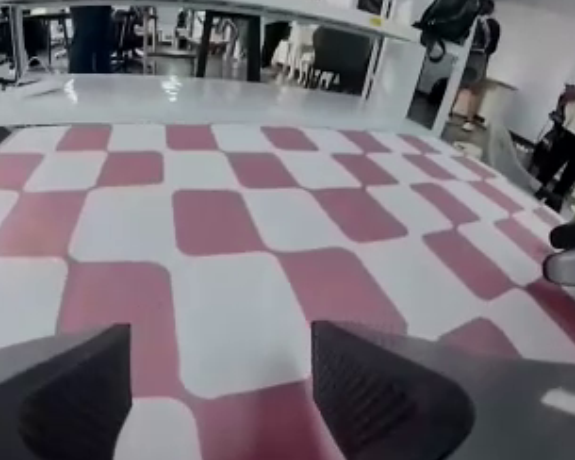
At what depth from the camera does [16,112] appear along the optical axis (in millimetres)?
582

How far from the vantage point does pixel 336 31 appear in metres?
1.850

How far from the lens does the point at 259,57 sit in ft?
5.891

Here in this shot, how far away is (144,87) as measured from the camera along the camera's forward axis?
979mm

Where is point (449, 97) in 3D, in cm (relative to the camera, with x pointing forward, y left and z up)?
(125.1, -81.6, 61.9)

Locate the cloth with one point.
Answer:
(230, 219)

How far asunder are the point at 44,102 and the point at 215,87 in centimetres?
75.0

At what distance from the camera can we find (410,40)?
982mm

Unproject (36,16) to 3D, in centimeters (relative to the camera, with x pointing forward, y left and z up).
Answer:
(206.4, 303.4, 263.0)

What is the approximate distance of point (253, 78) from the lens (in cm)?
189.1

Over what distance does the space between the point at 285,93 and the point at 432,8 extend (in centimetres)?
80.0

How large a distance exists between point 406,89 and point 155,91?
1.518 m

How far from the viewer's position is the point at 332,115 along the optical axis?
1185 mm

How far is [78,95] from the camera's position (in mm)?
768
